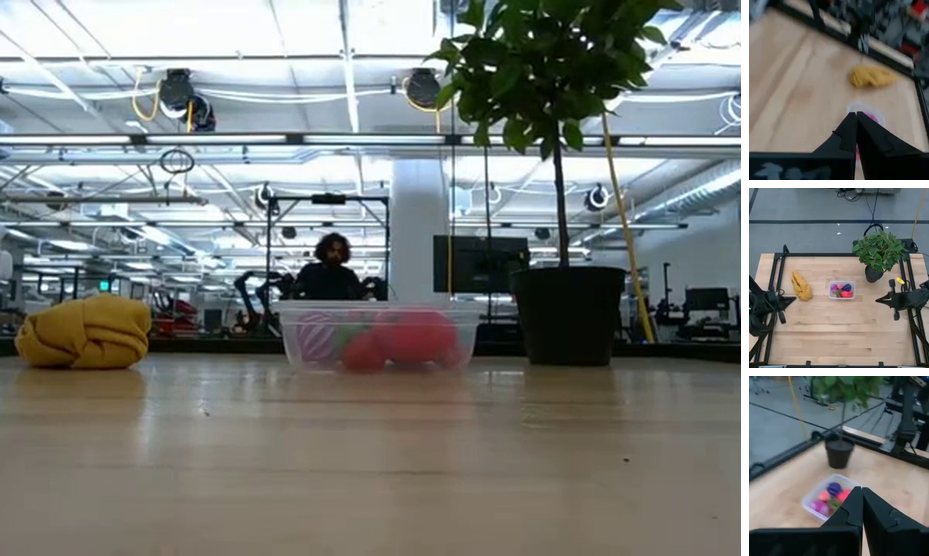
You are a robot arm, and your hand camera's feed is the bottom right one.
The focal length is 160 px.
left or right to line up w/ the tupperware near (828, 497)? Left.
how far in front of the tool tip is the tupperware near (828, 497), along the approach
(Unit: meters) 0.310 meters.
